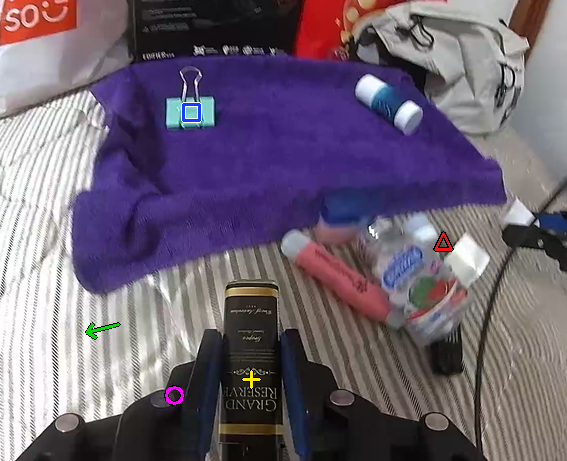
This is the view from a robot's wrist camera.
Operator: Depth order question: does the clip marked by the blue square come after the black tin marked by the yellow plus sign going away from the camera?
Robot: Yes.
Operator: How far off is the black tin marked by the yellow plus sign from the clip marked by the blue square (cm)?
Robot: 22.6cm.
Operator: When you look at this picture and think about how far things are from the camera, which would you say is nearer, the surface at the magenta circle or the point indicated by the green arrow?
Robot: The surface at the magenta circle.
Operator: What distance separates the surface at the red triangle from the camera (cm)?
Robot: 23.6cm.
